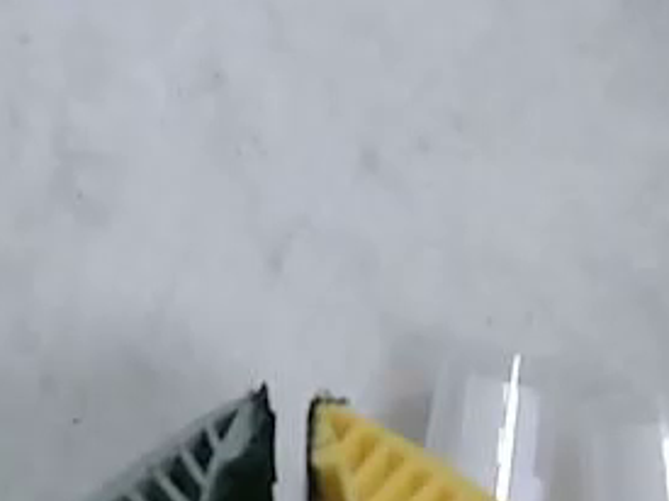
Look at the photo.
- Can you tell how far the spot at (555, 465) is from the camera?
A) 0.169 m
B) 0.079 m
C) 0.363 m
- A
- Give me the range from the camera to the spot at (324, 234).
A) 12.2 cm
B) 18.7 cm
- B
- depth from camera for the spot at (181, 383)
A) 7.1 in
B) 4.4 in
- A
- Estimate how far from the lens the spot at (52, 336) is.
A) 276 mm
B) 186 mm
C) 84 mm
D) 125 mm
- B
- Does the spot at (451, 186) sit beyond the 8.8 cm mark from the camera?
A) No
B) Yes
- B
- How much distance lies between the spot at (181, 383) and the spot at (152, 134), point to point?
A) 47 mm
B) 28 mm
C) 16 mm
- A
